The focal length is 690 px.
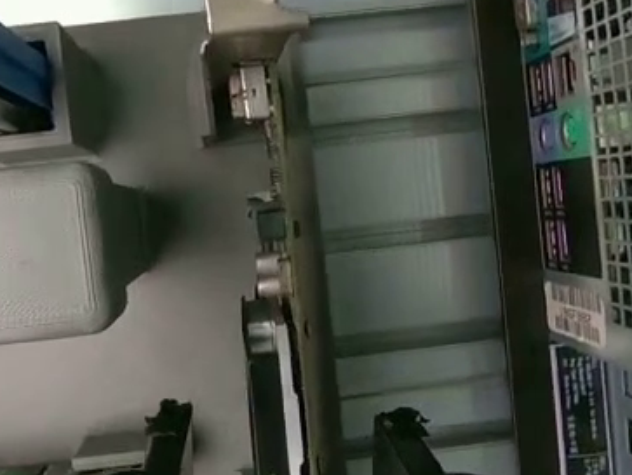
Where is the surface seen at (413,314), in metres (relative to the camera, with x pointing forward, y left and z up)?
(0.264, -0.036, -0.029)

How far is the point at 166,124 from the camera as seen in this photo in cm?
24.5

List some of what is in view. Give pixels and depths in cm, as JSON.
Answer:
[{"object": "gpu", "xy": [286, 324], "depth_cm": 17.8}]

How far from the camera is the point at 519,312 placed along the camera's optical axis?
253 millimetres

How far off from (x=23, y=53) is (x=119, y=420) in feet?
0.449

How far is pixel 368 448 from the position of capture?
0.266m

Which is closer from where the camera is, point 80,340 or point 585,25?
point 585,25

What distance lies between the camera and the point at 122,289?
0.118 meters

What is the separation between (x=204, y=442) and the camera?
0.253 metres

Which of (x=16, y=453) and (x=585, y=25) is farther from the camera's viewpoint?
(x=16, y=453)

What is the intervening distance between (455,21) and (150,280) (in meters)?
0.148

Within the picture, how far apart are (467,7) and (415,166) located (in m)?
0.062

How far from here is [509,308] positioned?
25.3cm

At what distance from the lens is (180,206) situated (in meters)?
0.248

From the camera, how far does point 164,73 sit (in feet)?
0.800

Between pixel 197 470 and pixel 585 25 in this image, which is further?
pixel 197 470

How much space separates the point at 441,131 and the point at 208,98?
9.4 centimetres

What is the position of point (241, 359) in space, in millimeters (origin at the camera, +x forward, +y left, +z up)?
(254, 28, -45)
